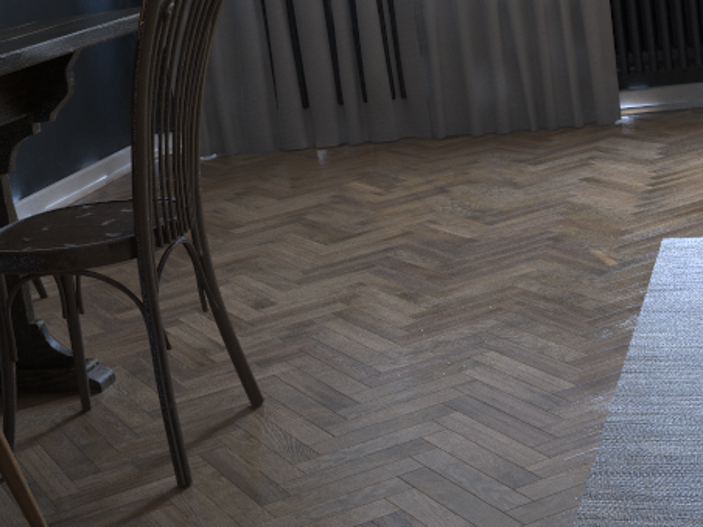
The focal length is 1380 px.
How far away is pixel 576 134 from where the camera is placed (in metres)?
4.51

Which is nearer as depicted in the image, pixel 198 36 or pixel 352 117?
pixel 198 36

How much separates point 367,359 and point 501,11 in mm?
2222

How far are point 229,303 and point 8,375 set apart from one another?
93 centimetres

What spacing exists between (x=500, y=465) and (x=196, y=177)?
2.28 ft

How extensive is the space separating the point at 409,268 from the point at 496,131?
157cm

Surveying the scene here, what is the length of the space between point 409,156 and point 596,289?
172 cm

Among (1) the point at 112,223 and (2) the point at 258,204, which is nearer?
(1) the point at 112,223

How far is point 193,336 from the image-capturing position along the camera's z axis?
2.98m

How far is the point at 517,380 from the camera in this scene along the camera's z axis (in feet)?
8.15

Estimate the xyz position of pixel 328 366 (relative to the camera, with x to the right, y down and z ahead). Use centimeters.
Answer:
(-4, 20, 268)

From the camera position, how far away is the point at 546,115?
4625 millimetres

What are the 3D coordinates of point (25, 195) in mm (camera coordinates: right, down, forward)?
(-1059, -220, 4412)

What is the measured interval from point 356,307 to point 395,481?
92cm

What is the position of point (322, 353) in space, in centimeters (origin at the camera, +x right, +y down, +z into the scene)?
(-6, 18, 276)

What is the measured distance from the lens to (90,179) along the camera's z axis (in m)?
4.78

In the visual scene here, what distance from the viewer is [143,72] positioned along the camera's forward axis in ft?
6.79

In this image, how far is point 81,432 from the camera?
2.51 meters

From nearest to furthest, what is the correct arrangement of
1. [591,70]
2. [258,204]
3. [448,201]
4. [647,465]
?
[647,465]
[448,201]
[258,204]
[591,70]

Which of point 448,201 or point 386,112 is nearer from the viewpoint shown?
point 448,201

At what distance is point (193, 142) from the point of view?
233 centimetres

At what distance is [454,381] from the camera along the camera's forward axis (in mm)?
2516

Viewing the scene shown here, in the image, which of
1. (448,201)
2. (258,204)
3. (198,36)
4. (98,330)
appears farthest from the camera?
(258,204)
